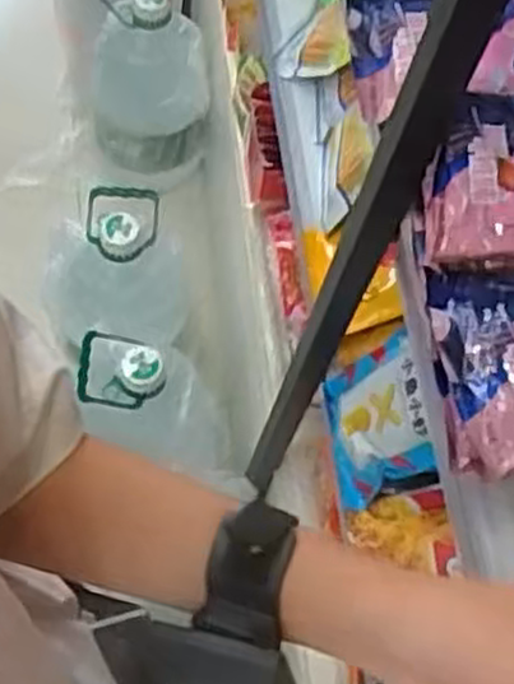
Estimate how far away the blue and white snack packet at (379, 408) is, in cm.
87.1
